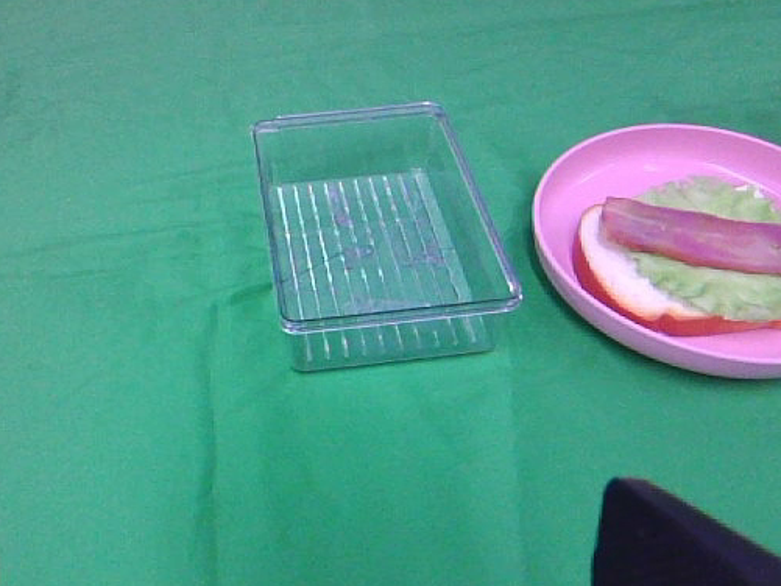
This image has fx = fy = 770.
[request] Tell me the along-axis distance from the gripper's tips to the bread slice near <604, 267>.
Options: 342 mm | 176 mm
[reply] 342 mm
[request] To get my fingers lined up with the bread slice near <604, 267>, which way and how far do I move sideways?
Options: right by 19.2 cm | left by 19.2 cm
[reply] right by 19.2 cm
